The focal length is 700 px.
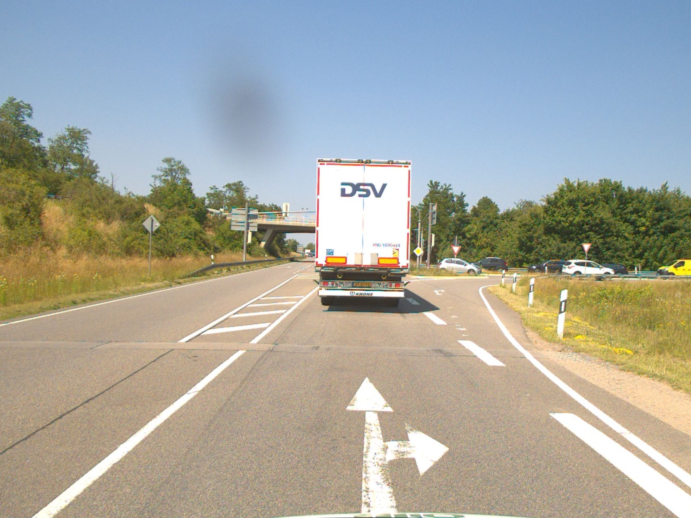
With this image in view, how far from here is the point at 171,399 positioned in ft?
24.1

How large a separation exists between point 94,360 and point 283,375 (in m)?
2.87

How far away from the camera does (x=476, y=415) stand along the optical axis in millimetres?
6784

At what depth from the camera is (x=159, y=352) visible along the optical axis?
1062 cm

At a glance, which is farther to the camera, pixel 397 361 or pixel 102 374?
pixel 397 361

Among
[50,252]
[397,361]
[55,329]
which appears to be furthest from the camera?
[50,252]

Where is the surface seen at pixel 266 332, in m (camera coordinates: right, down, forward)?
(-1.54, 1.36, 13.66)

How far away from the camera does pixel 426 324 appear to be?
15.9m

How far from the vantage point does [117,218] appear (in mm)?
59975

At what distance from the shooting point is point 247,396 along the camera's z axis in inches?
294

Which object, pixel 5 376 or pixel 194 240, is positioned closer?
pixel 5 376

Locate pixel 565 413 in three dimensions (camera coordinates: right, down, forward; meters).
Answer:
(2.19, 1.47, 6.86)

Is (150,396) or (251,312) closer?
(150,396)

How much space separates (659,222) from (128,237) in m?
56.3

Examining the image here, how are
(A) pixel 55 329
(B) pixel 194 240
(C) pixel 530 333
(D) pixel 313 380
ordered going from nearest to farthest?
(D) pixel 313 380 < (A) pixel 55 329 < (C) pixel 530 333 < (B) pixel 194 240

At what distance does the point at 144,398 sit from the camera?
729 cm

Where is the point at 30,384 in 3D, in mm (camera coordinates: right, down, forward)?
(-3624, 1383, 8186)

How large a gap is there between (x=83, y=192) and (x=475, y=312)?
4235 cm

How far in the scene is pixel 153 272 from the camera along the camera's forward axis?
124ft

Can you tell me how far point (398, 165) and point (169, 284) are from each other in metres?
16.3

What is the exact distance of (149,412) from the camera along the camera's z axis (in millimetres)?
6758

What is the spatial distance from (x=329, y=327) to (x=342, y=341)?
2.27 metres

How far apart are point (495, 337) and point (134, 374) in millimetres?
7322
